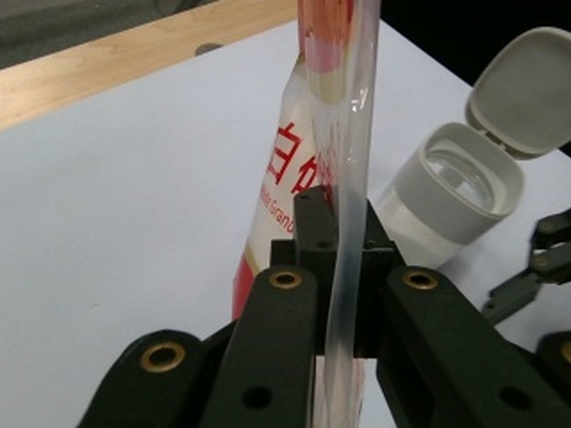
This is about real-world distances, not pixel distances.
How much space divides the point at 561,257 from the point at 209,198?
9.32 inches

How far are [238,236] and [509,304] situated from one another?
188 mm

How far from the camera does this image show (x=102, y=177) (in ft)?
0.98

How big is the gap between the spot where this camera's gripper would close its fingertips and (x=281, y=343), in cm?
5.7

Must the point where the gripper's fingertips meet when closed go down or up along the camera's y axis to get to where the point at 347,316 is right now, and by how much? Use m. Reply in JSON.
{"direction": "down", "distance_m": 0.020}

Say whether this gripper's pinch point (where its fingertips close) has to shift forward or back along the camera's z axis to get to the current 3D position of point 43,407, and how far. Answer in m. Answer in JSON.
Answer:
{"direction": "forward", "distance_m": 0.101}

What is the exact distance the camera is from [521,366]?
0.05 metres

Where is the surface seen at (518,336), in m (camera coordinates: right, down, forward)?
(0.196, 0.103, 0.322)

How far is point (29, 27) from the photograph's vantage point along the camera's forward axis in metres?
1.28

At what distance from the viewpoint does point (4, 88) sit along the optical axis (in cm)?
34.4

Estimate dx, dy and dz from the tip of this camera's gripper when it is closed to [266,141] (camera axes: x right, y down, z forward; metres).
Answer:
(-0.028, -0.070, 0.253)

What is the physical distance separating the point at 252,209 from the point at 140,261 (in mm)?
96

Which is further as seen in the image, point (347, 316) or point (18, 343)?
point (18, 343)

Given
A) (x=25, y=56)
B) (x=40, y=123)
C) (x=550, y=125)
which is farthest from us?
(x=25, y=56)

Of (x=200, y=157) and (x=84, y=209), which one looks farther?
(x=200, y=157)

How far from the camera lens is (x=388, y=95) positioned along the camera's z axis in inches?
17.97

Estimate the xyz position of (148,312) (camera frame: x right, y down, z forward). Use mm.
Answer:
(-89, 65, 254)

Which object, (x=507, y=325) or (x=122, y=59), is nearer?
(x=507, y=325)

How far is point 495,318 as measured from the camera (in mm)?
192

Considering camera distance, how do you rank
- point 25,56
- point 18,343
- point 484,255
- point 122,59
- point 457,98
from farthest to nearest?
point 25,56
point 457,98
point 122,59
point 484,255
point 18,343

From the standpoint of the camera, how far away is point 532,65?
0.831ft

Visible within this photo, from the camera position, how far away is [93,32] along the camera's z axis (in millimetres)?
1344

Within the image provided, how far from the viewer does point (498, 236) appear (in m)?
0.38

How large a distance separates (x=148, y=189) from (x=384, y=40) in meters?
0.39

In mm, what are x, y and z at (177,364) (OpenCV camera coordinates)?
(-16, 22, 57)

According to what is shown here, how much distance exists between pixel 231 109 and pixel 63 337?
0.24 metres

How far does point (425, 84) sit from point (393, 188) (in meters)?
0.27
